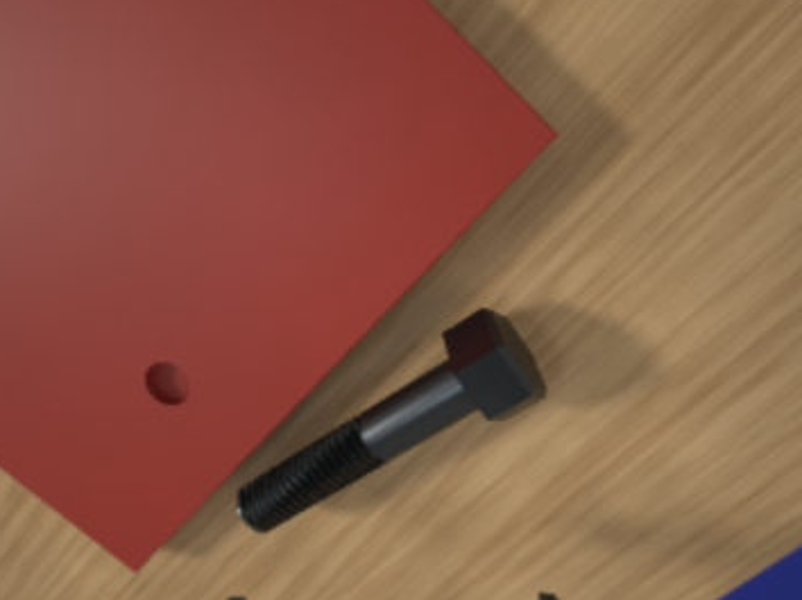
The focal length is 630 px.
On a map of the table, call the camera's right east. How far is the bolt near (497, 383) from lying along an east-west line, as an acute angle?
37°
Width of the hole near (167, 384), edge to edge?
1.3 cm
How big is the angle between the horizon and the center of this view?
71°
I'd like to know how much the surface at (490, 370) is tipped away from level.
1°
